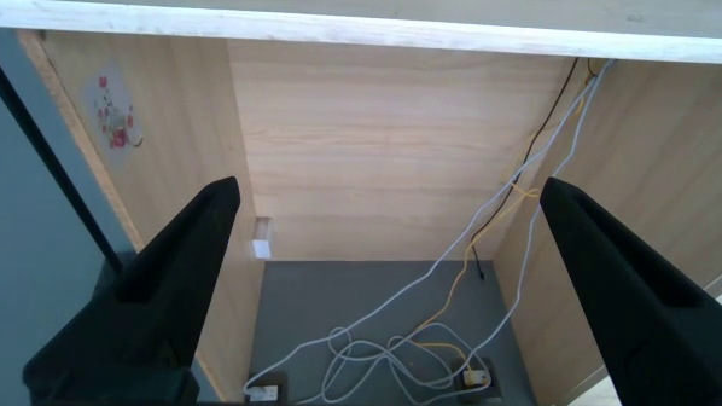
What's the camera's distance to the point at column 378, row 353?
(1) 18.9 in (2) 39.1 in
(2)
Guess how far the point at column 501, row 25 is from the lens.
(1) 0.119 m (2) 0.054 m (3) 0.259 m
(3)
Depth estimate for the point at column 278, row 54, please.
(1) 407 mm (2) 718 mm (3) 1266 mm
(2)
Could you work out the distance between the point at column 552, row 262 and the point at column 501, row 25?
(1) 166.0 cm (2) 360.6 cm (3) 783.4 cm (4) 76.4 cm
(4)
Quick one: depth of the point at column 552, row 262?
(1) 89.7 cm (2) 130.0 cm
(1)
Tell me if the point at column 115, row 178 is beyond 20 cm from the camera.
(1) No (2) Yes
(2)
